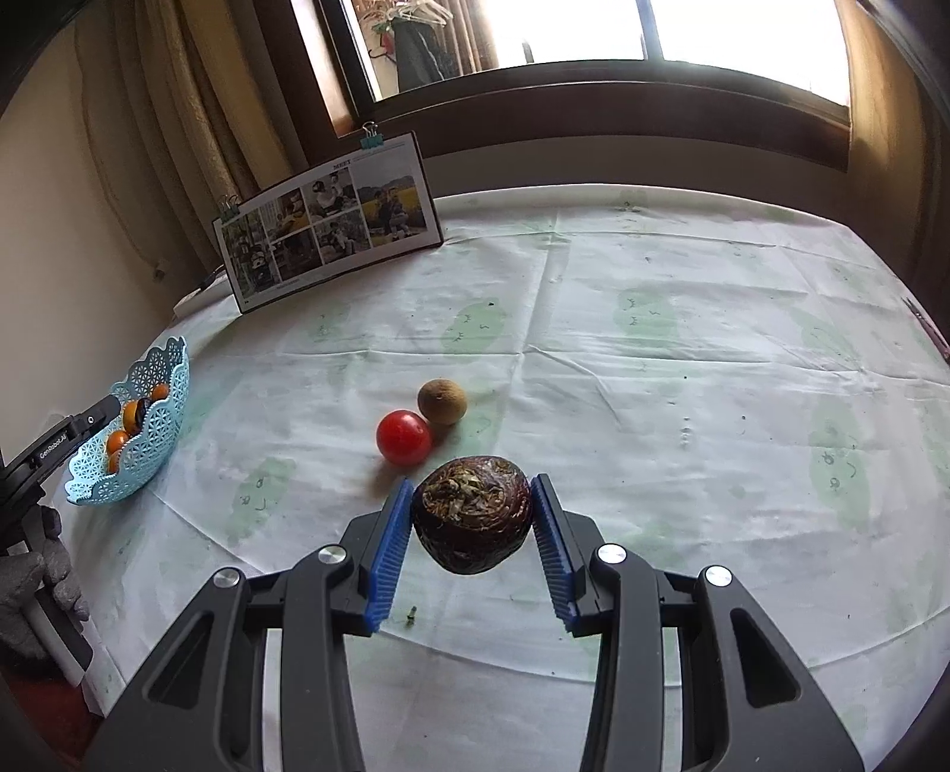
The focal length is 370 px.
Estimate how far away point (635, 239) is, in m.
0.308
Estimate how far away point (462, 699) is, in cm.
10.3
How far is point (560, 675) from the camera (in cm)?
10.3
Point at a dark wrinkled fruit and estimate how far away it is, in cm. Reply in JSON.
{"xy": [469, 510], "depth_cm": 10.2}
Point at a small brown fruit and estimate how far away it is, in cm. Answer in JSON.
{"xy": [443, 403], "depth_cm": 19.1}
